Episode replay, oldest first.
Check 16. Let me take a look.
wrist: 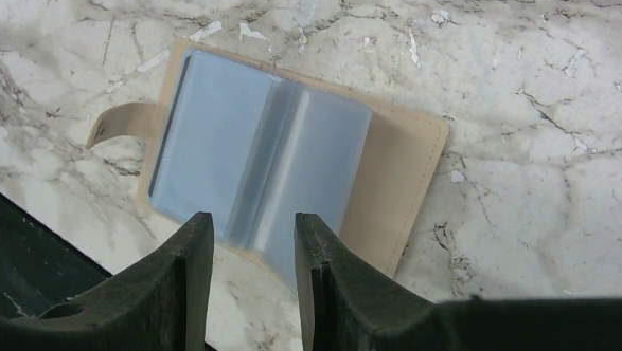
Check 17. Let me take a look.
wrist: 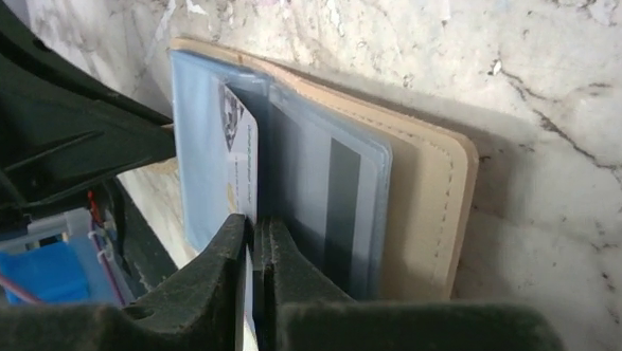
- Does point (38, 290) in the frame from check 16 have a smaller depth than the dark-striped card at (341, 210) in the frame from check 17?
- No
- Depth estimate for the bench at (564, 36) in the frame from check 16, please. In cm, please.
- 19.8 cm
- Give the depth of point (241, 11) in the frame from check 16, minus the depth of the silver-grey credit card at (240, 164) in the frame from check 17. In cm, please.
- 8.5 cm
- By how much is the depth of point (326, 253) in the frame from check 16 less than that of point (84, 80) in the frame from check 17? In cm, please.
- 11.0 cm
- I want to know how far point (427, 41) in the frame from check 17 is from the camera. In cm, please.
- 10.2 cm
